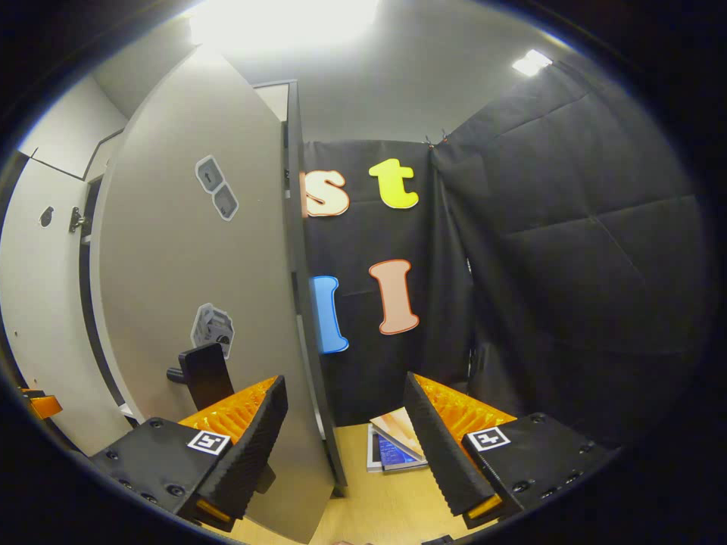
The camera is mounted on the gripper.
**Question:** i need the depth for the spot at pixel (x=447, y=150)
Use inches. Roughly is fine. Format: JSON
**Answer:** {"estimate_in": 36}

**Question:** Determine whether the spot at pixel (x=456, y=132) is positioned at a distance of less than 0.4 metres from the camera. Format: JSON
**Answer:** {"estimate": false}

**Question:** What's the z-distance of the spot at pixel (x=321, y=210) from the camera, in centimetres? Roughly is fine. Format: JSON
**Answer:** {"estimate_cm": 84}

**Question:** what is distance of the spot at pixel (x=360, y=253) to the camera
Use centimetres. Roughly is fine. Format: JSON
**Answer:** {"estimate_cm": 87}

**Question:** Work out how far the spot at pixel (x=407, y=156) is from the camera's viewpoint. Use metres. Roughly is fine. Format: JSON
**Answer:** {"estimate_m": 1.02}

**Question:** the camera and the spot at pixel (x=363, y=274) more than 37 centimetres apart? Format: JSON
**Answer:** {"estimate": true}

